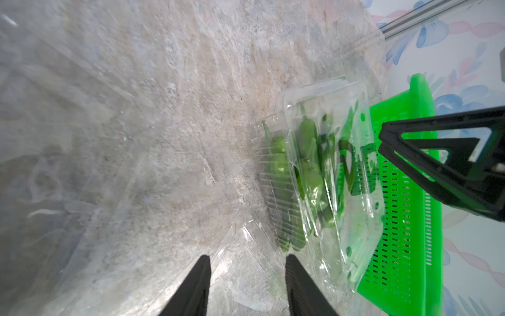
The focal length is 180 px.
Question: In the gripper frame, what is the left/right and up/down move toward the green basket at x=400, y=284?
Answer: Needs 20.2 cm to the right and 15.5 cm down to point at the green basket.

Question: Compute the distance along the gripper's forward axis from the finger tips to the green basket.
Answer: The green basket is 7.7 cm ahead.

